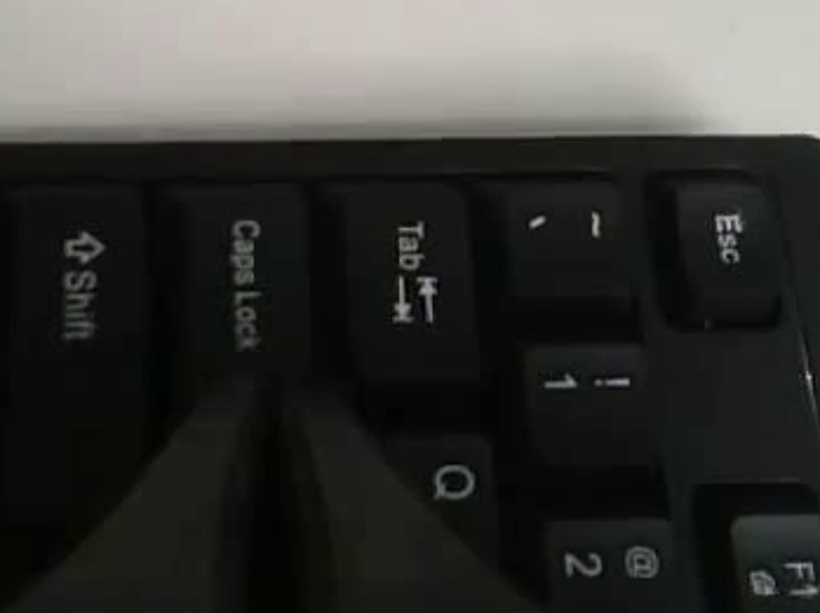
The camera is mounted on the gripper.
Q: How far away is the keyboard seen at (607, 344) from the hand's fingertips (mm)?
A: 44 mm from the fingertips.
